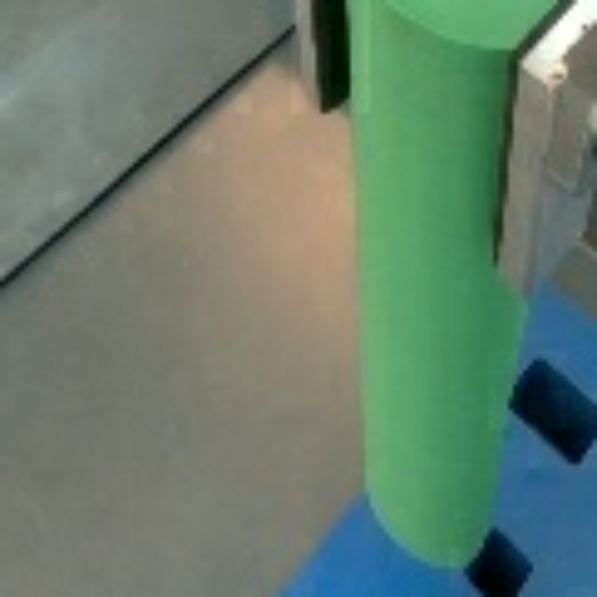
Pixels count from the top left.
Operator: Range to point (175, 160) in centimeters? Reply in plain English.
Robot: The image puts point (175, 160) at a depth of 55.6 cm.
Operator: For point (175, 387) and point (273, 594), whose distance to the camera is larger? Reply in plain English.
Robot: Between point (175, 387) and point (273, 594), the one lying at greater depth is point (175, 387).
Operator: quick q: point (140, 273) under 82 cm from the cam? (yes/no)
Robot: Yes
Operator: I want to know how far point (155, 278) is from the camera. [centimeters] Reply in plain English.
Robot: From the viewpoint of this photo, point (155, 278) is 50.9 cm away.
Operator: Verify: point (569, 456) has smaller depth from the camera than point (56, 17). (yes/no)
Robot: Yes
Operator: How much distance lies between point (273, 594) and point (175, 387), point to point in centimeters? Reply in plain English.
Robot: The real-world distance between point (273, 594) and point (175, 387) is approximately 11.9 cm.
